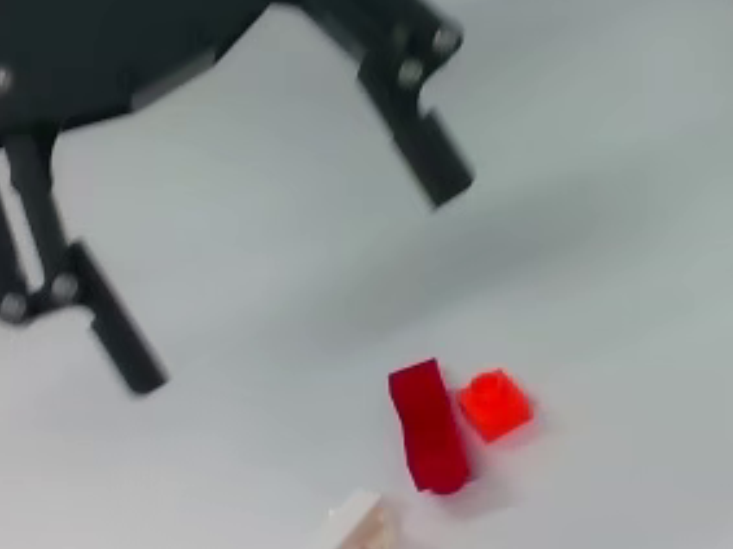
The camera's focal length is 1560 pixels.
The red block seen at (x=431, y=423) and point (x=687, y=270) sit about 9.4 centimeters from each other.
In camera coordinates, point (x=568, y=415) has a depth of 43.8 centimeters.
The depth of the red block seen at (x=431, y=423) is 43.5 centimeters.
